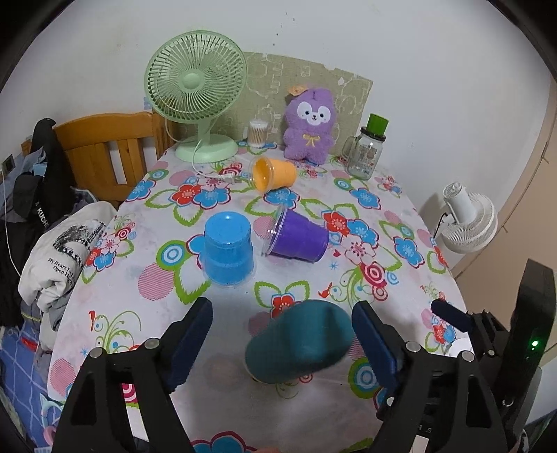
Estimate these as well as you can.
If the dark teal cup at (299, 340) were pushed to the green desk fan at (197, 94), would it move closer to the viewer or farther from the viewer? farther
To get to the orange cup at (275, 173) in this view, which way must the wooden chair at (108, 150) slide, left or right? right
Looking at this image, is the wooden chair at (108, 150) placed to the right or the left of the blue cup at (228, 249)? left
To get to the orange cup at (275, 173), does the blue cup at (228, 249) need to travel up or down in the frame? up
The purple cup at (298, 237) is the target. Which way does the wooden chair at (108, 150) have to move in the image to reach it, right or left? right
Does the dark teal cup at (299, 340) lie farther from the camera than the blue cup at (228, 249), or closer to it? closer
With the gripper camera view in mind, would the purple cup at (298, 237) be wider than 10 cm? no
